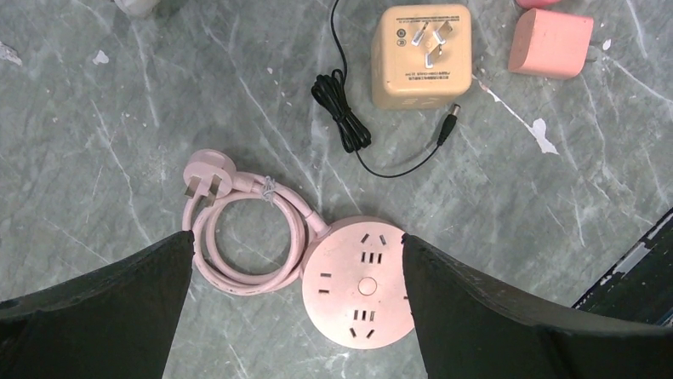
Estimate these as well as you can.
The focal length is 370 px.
Question: quick one: in the image, would the black plug @ <448, 125> go down or up to get to the tan power strip @ <424, 34>?
Answer: Up.

Question: I need the tan power strip @ <424, 34> lined up with the gripper without moving the gripper. Should I move it left or right, as it appears in the image?
Answer: Left.

Question: Would translating the black plug @ <448, 125> in the image's +x direction increase its horizontal distance from the gripper?
Answer: Yes.

